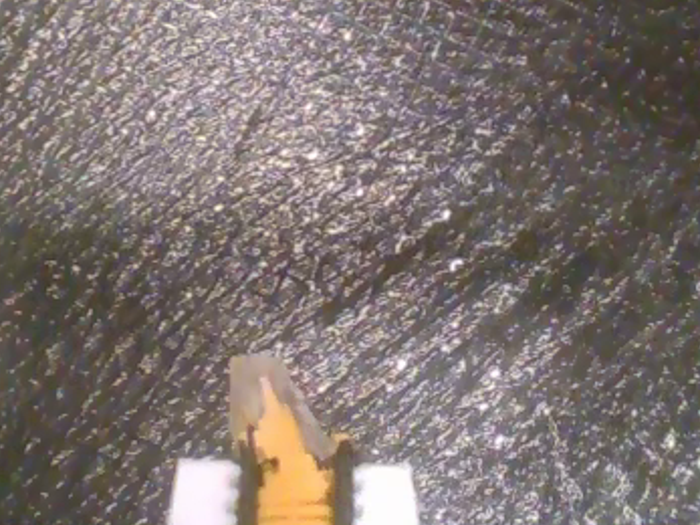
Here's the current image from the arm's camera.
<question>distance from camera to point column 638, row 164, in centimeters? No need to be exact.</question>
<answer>~38 centimeters</answer>
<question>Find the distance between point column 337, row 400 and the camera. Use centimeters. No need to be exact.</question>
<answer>~37 centimeters</answer>
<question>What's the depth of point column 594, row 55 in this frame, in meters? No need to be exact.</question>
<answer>~0.39 meters</answer>
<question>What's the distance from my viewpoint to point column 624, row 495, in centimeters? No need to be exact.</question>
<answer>~37 centimeters</answer>
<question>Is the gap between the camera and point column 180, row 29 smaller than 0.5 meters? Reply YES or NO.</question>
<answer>YES</answer>
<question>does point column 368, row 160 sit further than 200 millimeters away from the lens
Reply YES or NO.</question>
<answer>YES</answer>
